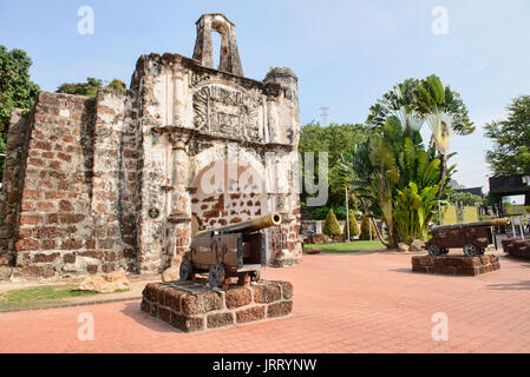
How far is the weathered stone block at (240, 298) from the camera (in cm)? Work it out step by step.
Endpoints: (225, 298), (251, 298)
Physical size ≈ 34.0 cm
Size in the image = 251 − 225 = 26 px
Focal length ≈ 330 px
Distance = focal length × physical size / size in the image = 330 × 34.0 / 26 = 431.5 cm
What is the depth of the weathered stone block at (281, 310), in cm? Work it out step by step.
Endpoints: (267, 311), (292, 307)
Physical size ≈ 35.2 cm
Size in the image = √((292 − 267)² + (311 − 307)²) = 25 px
Distance = focal length × physical size / size in the image = 330 × 35.2 / 25 = 464.6 cm
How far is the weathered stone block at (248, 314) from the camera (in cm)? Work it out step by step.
Endpoints: (236, 317), (265, 311)
Physical size ≈ 38.6 cm
Size in the image = √((265 − 236)² + (317 − 311)²) = 30 px
Distance = focal length × physical size / size in the image = 330 × 38.6 / 30 = 424.6 cm
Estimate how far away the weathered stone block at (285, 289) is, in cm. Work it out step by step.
Endpoints: (285, 281), (289, 299)
Physical size ≈ 26.4 cm
Size in the image = √((289 − 285)² + (299 − 281)²) = 18 px
Distance = focal length × physical size / size in the image = 330 × 26.4 / 18 = 484.0 cm
